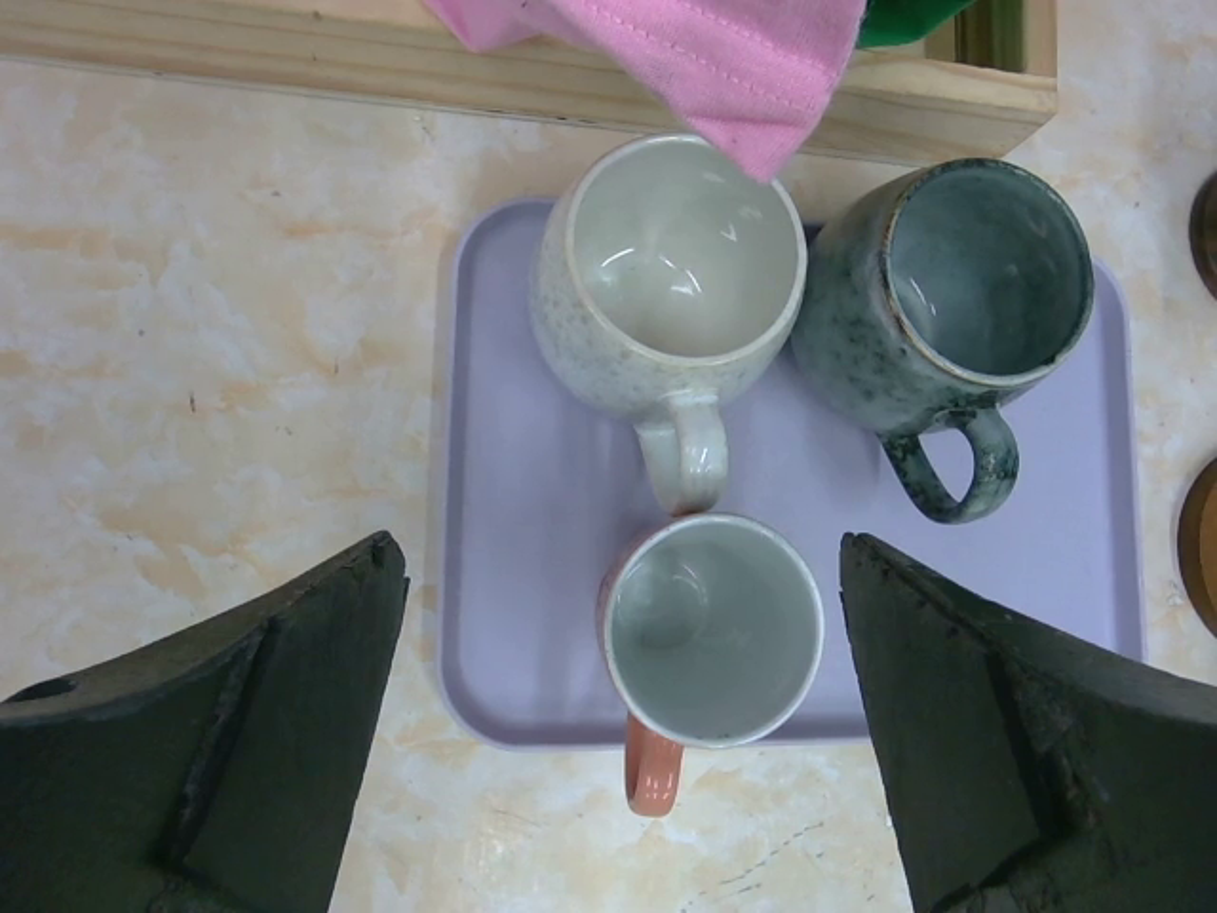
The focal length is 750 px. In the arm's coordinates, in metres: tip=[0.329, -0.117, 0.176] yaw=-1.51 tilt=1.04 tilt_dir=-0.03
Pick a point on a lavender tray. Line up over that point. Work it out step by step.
Lavender tray: pixel (546, 480)
Where the gripper would land: (570, 568)
Gap right in the picture ≈ -0.010 m
Gap up in the picture ≈ 0.036 m
Picture right, in the arm's axes = (cos(yaw), sin(yaw)) = (cos(-1.51), sin(-1.51)) = (0.061, -0.998)
Picture up, in the arm's axes = (-sin(yaw), cos(yaw)) = (0.998, 0.061)
Move = gap right * picture right + gap up * picture up = -0.010 * (0.061, -0.998) + 0.036 * (0.998, 0.061) = (0.035, 0.012) m
New position = tip + move = (0.329, -0.117) + (0.035, 0.012) = (0.364, -0.105) m
Distance to move = sqrt(0.035^2 + 0.012^2) = 0.037 m
Lined up before moving (within 0.02 m)? 0.037 >= 0.02, so no
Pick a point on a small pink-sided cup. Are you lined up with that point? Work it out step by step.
Small pink-sided cup: pixel (708, 607)
Where the gripper would land: (570, 568)
Gap right in the picture ≈ 0.056 m
Gap up in the picture ≈ -0.016 m
Picture right, in the arm's axes = (cos(yaw), sin(yaw)) = (cos(-1.51), sin(-1.51)) = (0.061, -0.998)
Picture up, in the arm's axes = (-sin(yaw), cos(yaw)) = (0.998, 0.061)
Move = gap right * picture right + gap up * picture up = 0.056 * (0.061, -0.998) + (-0.016) * (0.998, 0.061) = (-0.013, -0.057) m
New position = tip + move = (0.329, -0.117) + (-0.013, -0.057) = (0.316, -0.174) m
Distance to move = sqrt((-0.013)^2 + (-0.057)^2) = 0.058 m
Lined up (within 0.02 m)? 0.058 >= 0.02, so no
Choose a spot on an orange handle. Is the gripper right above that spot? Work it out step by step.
Orange handle: pixel (653, 756)
Where the gripper would land: (570, 568)
Gap right in the picture ≈ 0.022 m
Gap up in the picture ≈ -0.059 m
Picture right, in the arm's axes = (cos(yaw), sin(yaw)) = (cos(-1.51), sin(-1.51)) = (0.061, -0.998)
Picture up, in the arm's axes = (-sin(yaw), cos(yaw)) = (0.998, 0.061)
Move = gap right * picture right + gap up * picture up = 0.022 * (0.061, -0.998) + (-0.059) * (0.998, 0.061) = (-0.058, -0.026) m
New position = tip + move = (0.329, -0.117) + (-0.058, -0.026) = (0.271, -0.143) m
Distance to move = sqrt((-0.058)^2 + (-0.026)^2) = 0.064 m
Lined up (within 0.02 m)? 0.064 >= 0.02, so no
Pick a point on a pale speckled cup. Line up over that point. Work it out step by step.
Pale speckled cup: pixel (670, 267)
Where the gripper would land: (570, 568)
Gap right in the picture ≈ 0.040 m
Gap up in the picture ≈ 0.124 m
Picture right, in the arm's axes = (cos(yaw), sin(yaw)) = (cos(-1.51), sin(-1.51)) = (0.061, -0.998)
Picture up, in the arm's axes = (-sin(yaw), cos(yaw)) = (0.998, 0.061)
Move = gap right * picture right + gap up * picture up = 0.040 * (0.061, -0.998) + 0.124 * (0.998, 0.061) = (0.126, -0.032) m
New position = tip + move = (0.329, -0.117) + (0.126, -0.032) = (0.455, -0.149) m
Distance to move = sqrt(0.126^2 + (-0.032)^2) = 0.130 m
Lined up before moving (within 0.02 m)? 0.130 >= 0.02, so no
